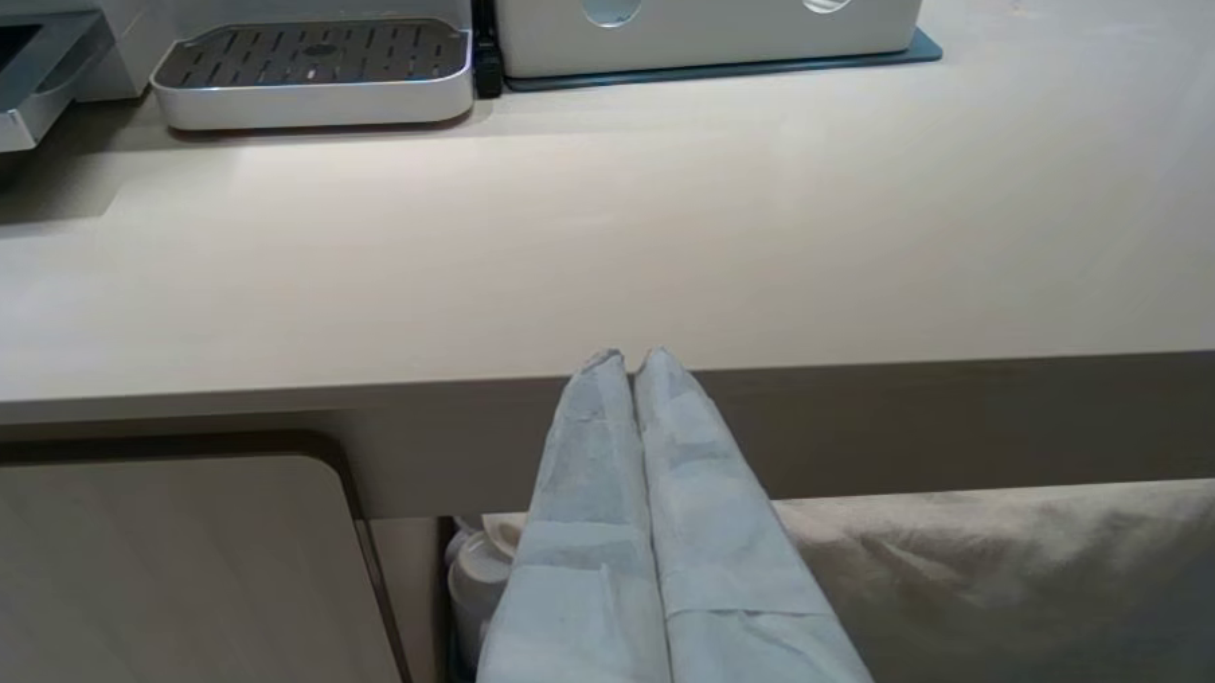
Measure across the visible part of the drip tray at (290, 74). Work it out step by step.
Physical span: about 18.6 cm
Edge pixels: (153, 80), (469, 68)
Apparent span = sqrt((469 - 153)^2 + (80 - 68)^2) = 316 px
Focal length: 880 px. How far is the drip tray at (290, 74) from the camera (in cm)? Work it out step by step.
Distance = focal length * physical span / apparent span = 880 * 18.6 / 316 = 51.8 cm
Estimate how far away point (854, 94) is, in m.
0.550
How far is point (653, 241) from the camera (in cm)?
44.2
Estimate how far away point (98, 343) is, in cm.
39.4
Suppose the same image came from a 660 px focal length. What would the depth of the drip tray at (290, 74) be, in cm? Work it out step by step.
Distance = focal length * physical span / apparent span = 660 * 18.6 / 316 = 38.8 cm
